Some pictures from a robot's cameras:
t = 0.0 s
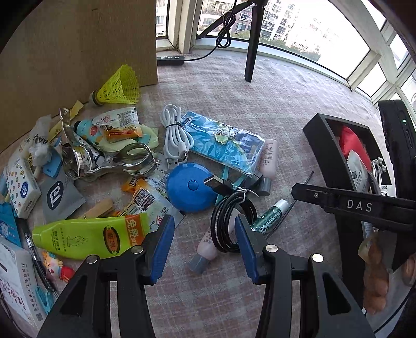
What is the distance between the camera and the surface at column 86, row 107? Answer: approximately 18.1 cm
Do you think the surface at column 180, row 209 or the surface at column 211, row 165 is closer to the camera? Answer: the surface at column 180, row 209
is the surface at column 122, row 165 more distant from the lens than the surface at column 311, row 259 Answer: yes
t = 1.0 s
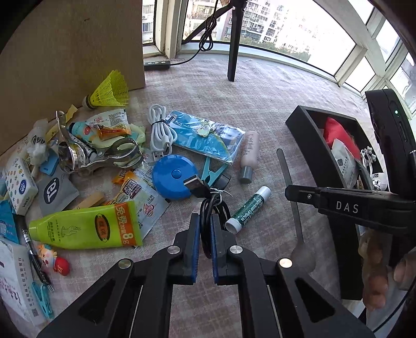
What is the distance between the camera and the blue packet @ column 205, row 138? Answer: approximately 18.7 cm
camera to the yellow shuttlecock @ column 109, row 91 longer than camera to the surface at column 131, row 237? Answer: yes
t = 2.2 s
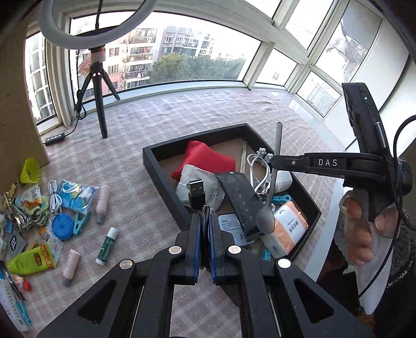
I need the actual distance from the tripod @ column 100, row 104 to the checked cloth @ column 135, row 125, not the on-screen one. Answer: approximately 12.1 cm
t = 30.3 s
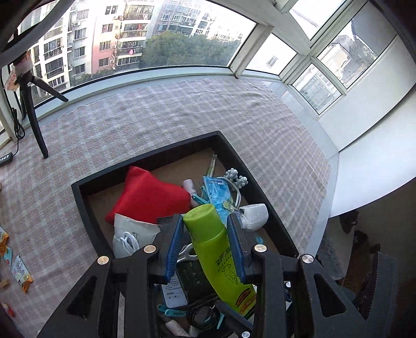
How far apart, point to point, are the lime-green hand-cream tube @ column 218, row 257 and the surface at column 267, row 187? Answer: approximately 33.2 cm
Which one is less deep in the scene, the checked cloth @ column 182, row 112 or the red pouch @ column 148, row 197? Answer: the red pouch
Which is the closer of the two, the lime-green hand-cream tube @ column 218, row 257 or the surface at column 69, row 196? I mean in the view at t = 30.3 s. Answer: the lime-green hand-cream tube @ column 218, row 257
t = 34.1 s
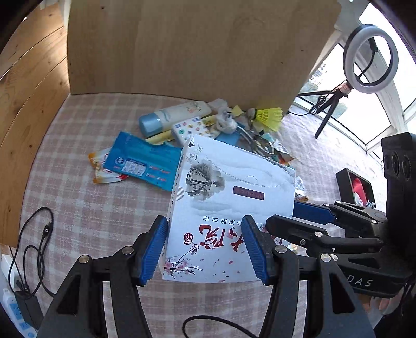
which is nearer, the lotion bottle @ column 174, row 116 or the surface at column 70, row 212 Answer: the surface at column 70, row 212
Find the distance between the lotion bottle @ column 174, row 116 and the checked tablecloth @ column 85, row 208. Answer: approximately 20.5 cm
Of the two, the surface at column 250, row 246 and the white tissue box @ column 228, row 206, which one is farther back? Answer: the white tissue box @ column 228, row 206
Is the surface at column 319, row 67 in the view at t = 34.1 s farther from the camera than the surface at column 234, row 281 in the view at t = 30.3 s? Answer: yes
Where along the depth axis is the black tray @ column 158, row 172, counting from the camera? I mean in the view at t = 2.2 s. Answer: approximately 27.1 cm
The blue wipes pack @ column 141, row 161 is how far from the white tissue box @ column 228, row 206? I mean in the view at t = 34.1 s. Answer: approximately 16.1 cm
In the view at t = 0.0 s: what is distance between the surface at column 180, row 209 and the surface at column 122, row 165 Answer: approximately 6.8 cm
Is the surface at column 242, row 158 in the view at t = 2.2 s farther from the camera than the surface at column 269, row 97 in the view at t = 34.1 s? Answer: yes
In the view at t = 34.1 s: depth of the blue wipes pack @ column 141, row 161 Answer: approximately 22.7 cm
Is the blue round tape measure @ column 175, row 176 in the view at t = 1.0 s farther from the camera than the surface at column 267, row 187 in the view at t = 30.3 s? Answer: no
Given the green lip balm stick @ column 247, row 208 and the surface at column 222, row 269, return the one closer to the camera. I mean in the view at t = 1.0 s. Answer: the surface at column 222, row 269
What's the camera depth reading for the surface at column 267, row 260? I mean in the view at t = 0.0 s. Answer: approximately 6.9 cm
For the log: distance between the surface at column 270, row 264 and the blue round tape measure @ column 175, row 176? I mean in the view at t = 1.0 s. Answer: approximately 12.0 cm
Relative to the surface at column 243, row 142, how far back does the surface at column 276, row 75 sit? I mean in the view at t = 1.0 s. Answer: approximately 12.8 cm
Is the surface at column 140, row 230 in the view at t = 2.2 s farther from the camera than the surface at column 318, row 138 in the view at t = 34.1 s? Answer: no
